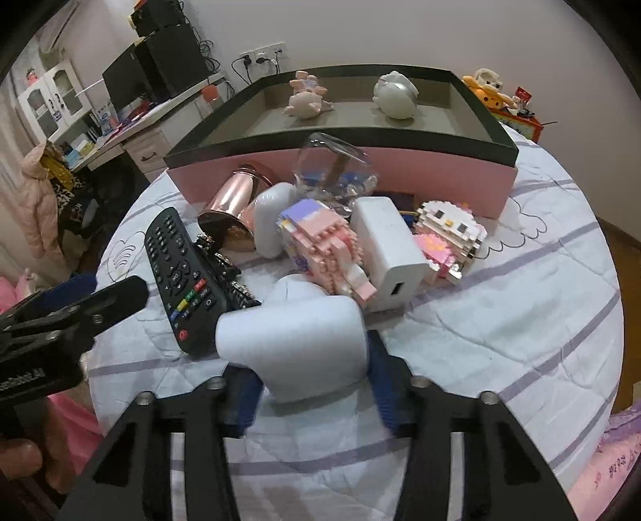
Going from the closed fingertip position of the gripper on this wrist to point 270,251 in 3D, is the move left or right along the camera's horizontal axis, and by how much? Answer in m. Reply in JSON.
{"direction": "left", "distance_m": 0.028}

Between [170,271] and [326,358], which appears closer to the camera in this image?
[326,358]

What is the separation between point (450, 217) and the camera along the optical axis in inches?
4.83

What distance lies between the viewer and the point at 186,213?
210 millimetres

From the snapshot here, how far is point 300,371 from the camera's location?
0.089m

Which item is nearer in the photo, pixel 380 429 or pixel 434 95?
pixel 380 429

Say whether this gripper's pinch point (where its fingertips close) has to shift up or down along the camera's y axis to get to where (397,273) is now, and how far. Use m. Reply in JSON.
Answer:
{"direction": "up", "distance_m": 0.037}

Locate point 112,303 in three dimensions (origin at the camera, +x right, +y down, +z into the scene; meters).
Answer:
(-0.096, 0.014, 0.087)

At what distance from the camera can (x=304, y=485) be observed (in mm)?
84

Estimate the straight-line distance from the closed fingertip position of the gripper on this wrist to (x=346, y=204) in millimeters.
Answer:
77

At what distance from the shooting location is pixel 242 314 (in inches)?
3.64

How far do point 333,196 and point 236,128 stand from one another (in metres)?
0.221

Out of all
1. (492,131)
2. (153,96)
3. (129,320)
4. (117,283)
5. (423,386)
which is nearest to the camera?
(423,386)

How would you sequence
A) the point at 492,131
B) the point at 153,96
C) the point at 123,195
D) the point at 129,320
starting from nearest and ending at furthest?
1. the point at 492,131
2. the point at 129,320
3. the point at 153,96
4. the point at 123,195

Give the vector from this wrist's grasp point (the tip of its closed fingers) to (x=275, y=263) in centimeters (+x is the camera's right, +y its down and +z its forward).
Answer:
(-2.7, -4.4, 2.9)

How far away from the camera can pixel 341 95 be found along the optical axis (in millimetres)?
284

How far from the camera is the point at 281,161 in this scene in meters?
0.158

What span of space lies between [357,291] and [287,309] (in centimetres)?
3.4

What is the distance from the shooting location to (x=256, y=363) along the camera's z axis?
86 millimetres

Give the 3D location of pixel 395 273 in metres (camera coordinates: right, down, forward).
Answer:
(0.035, 0.000, 0.104)

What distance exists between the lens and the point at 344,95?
28.4cm

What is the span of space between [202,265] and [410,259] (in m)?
0.123

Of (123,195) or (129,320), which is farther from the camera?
(123,195)

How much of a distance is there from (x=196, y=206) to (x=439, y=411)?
0.798ft

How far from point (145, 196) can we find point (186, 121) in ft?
2.824

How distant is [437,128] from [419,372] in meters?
0.250

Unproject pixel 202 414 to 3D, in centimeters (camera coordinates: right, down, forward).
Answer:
(-3.4, 4.2, 6.1)
